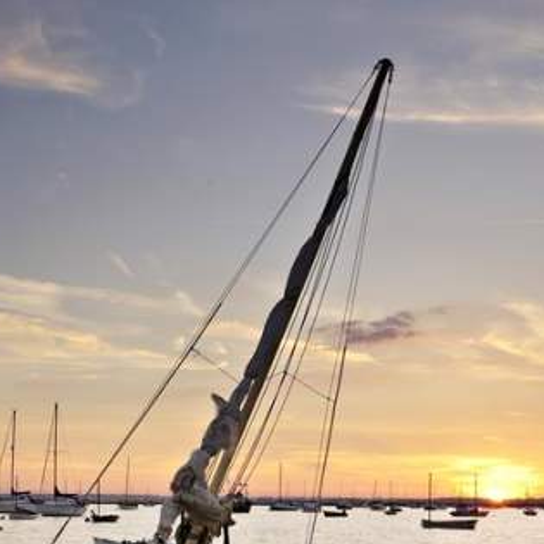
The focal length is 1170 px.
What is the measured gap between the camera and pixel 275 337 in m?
26.5

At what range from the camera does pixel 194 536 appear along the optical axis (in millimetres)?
24720

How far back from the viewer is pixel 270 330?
86.9 ft

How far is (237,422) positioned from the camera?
25702mm

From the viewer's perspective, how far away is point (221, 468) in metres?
25.7

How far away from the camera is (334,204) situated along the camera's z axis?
27610 millimetres

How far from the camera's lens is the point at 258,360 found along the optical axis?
1031 inches
